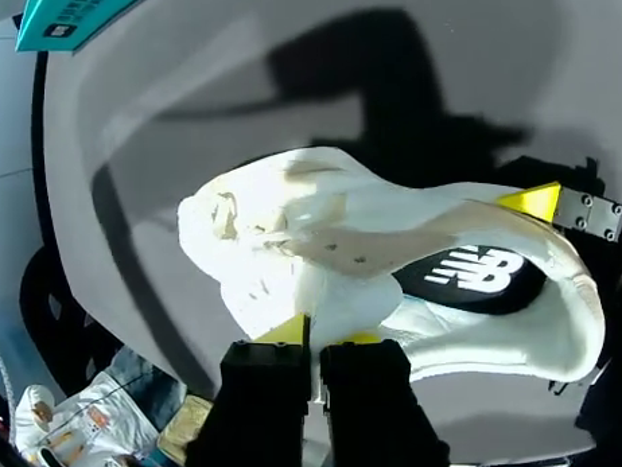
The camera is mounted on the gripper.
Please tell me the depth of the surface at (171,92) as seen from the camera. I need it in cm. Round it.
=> 24
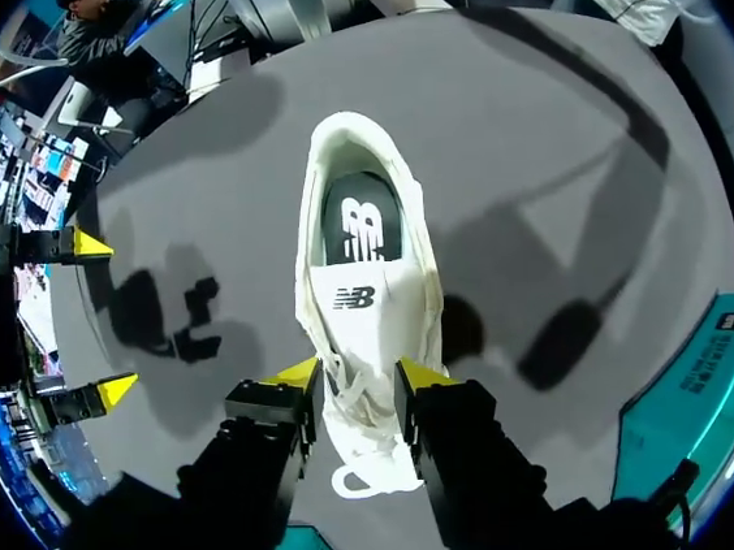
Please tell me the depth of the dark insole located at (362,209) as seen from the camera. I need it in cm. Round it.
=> 20
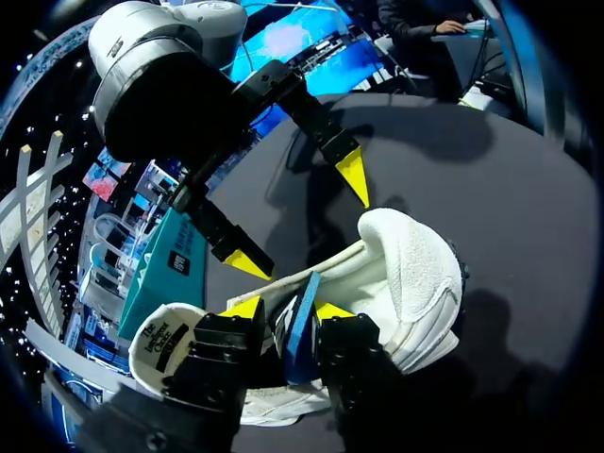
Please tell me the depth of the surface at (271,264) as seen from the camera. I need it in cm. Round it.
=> 16
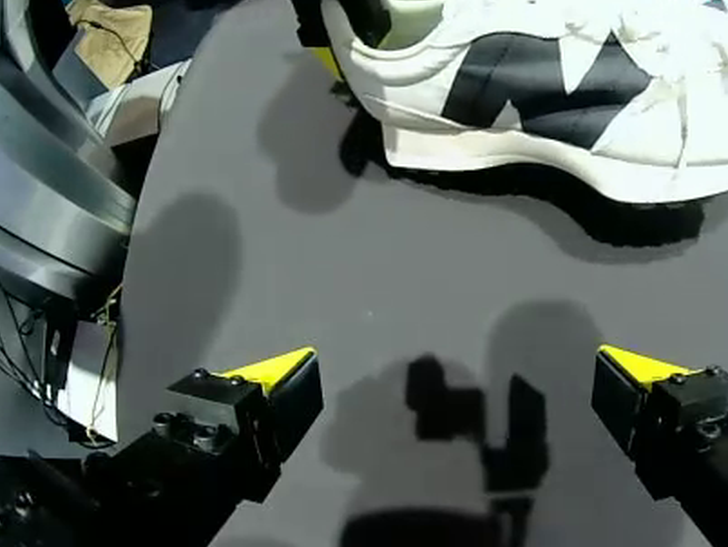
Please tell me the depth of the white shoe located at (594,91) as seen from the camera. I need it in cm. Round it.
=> 14
